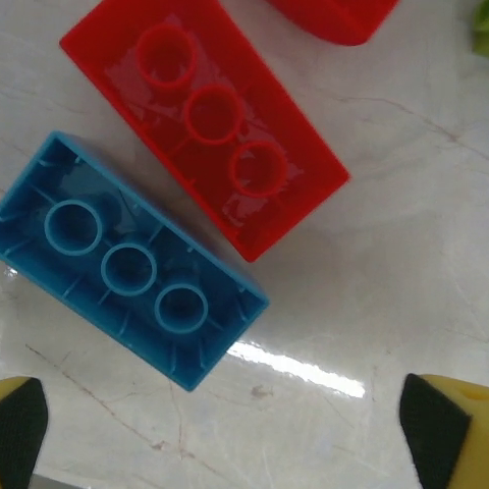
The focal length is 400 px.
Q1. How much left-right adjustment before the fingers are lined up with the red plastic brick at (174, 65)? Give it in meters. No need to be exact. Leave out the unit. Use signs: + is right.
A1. -0.01

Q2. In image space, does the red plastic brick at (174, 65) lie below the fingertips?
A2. no

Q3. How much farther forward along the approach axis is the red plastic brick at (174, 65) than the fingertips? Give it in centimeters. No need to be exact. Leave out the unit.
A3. 3

